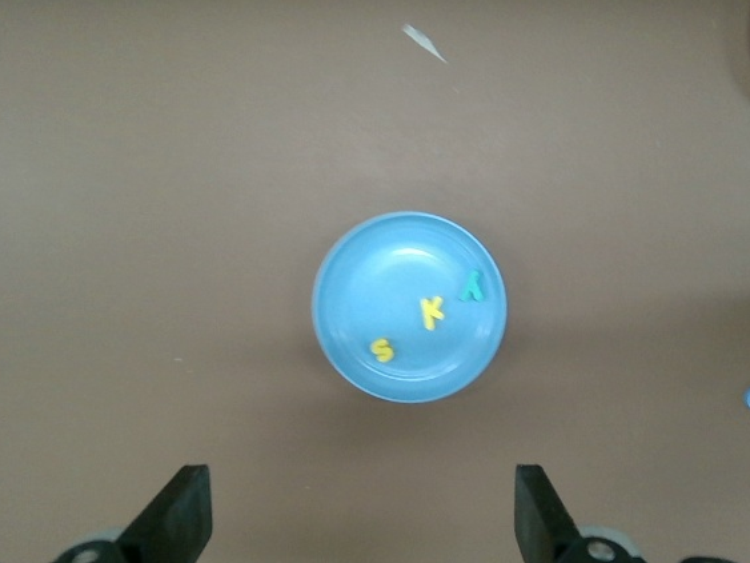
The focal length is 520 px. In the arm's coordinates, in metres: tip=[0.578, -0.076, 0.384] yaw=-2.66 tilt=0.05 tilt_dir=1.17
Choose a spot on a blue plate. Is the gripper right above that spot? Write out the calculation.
Blue plate: at (409, 291)
Where the gripper would land: (402, 295)
Error right in the image ≈ 0.008 m
Error up in the image ≈ 0.005 m
Image right, in the arm's axes = (cos(yaw), sin(yaw)) = (cos(-2.66), sin(-2.66)) = (-0.886, -0.463)
Image up, in the arm's axes = (-sin(yaw), cos(yaw)) = (0.463, -0.886)
Move = error right × image right + error up × image up = 0.008 × (-0.886, -0.463) + 0.005 × (0.463, -0.886) = (-0.005, -0.008) m
New position = tip + move = (0.578, -0.076) + (-0.005, -0.008) = (0.573, -0.084) m
Length of the move = √((-0.005)² + (-0.008)²) = 0.009 m
Lined up (within 0.02 m)? 0.009 < 0.02, so yes
